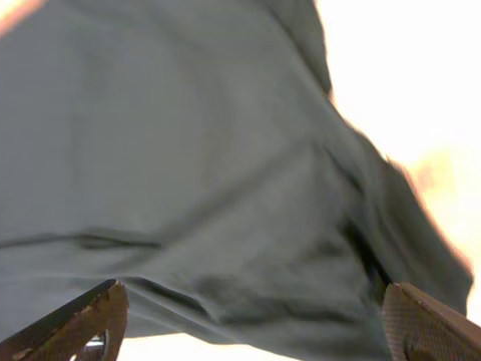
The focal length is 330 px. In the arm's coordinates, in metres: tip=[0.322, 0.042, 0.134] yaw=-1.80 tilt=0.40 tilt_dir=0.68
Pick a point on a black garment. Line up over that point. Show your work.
Black garment: pixel (155, 163)
Going straight down, the gripper lands at: (320, 194)
Gap right in the picture ~ -0.136 m
Gap up in the picture ~ 0.015 m
Picture right, in the arm's axes = (cos(yaw), sin(yaw)) = (cos(-1.80), sin(-1.80)) = (-0.227, -0.974)
Picture up, in the arm's axes = (-sin(yaw), cos(yaw)) = (0.974, -0.227)
Move = gap right * picture right + gap up * picture up = -0.136 * (-0.227, -0.974) + 0.015 * (0.974, -0.227) = (0.045, 0.129) m
Target = tip + move = (0.322, 0.042) + (0.045, 0.129) = (0.367, 0.171) m
Length of the move = sqrt(0.045**2 + 0.129**2) = 0.137 m
Lined up before moving (within 0.02 m)? 0.137 >= 0.02, so no
